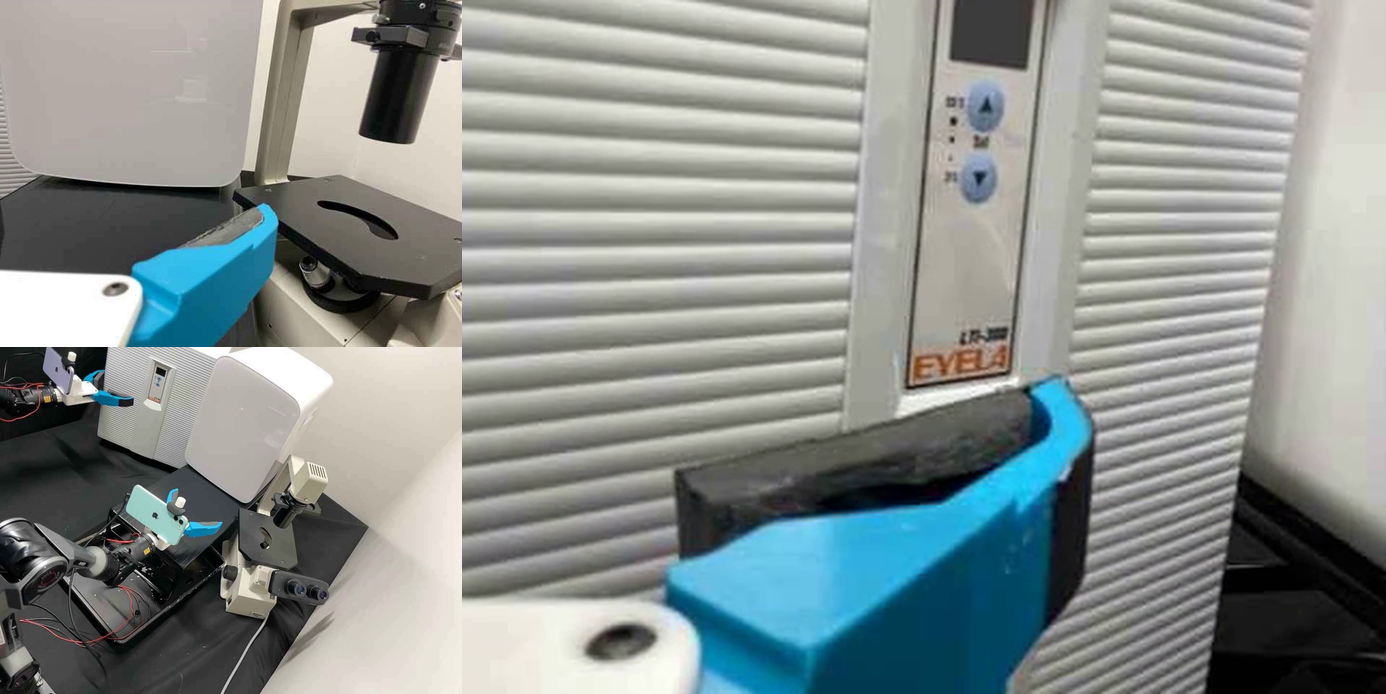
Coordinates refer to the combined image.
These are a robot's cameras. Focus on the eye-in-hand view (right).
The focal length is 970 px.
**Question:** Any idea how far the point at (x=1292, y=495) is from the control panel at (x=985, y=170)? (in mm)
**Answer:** ~200 millimetres.

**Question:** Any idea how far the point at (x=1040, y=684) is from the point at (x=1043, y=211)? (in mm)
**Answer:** ~144 millimetres.

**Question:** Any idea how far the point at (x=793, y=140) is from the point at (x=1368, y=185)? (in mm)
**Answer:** ~216 millimetres.

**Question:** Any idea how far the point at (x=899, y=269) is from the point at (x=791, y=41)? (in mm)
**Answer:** ~60 millimetres.

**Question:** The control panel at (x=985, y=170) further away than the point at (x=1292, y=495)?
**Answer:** No.

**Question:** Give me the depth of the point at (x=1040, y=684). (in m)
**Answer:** ~0.298 metres.

